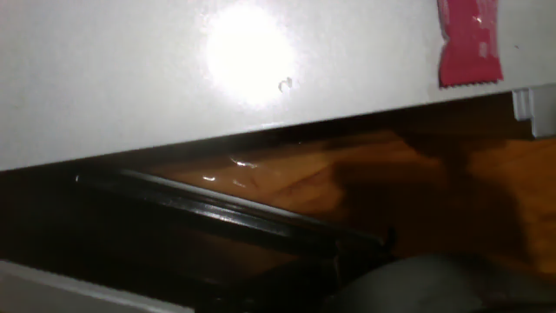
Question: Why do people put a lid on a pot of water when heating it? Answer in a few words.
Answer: To make it boil faster

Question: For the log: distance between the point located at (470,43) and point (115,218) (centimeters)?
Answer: 38.4

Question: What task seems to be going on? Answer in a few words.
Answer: Unclear, perhaps picking up a small packet

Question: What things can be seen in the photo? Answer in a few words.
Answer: White surface, pinkish-red wrapper, dark metal bar, wooden floor

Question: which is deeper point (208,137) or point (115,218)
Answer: point (115,218)

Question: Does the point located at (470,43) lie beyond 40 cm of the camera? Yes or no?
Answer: no

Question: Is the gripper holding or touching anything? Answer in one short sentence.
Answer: The gripper doesn't appear to be holding anything.

